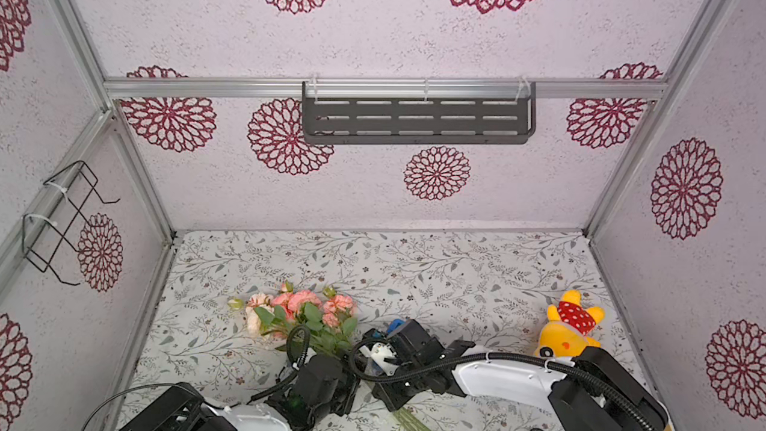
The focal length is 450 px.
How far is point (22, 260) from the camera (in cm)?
69.8
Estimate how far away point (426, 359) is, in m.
0.735
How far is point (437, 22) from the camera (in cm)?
86.5
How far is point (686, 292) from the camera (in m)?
0.940
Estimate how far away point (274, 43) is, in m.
0.893
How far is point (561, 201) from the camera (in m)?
1.216
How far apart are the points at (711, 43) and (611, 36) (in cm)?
18.2
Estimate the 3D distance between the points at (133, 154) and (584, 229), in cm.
119.7
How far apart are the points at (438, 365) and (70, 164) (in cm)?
76.0
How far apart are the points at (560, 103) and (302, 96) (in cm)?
57.0
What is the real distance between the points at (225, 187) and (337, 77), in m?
0.420
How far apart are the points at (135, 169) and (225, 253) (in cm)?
29.1
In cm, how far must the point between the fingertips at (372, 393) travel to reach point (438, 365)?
26.8
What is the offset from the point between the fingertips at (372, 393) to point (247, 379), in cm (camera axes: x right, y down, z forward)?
-26.9, -1.7, 5.2
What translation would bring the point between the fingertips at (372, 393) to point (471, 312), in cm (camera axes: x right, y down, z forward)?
24.1, -15.3, 16.3
